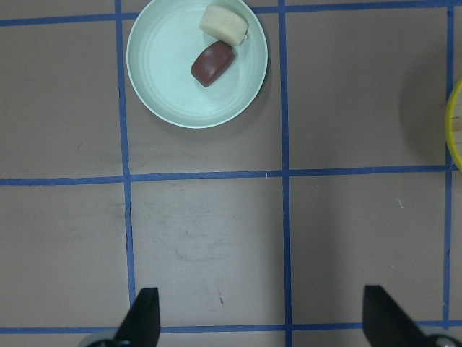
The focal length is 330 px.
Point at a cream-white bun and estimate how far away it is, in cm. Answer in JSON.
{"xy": [224, 24], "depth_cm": 46.5}
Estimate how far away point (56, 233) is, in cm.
52.1
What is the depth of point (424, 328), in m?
0.51
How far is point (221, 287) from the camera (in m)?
0.52
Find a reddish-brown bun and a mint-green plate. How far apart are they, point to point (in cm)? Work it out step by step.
Reddish-brown bun: at (213, 64), depth ~ 45.7 cm
Mint-green plate: at (167, 80), depth ~ 49.6 cm
Gap in the image plane ~ 7.2 cm
Depth gap = 49.6 - 45.7 = 3.9 cm
Total distance = sqrt(gap in the image plane**2 + depth gap**2) = sqrt(7.2**2 + 3.9**2) = 8.2 cm
